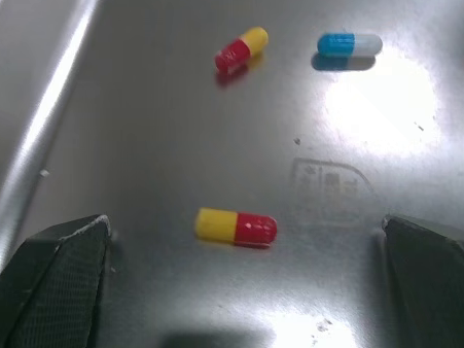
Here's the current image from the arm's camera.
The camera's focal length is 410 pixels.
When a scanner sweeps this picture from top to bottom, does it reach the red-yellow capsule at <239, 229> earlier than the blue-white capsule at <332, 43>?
no
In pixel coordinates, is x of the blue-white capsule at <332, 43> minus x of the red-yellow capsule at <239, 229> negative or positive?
positive
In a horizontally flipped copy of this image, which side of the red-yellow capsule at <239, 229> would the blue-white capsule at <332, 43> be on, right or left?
left
